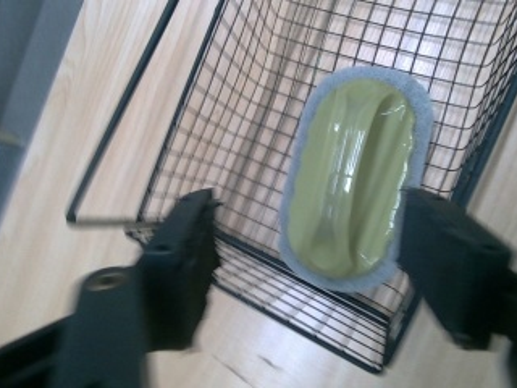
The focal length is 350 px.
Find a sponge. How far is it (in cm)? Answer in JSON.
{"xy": [362, 136], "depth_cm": 18.5}
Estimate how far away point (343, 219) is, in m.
0.186
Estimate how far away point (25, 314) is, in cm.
33.2
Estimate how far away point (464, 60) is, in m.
0.212
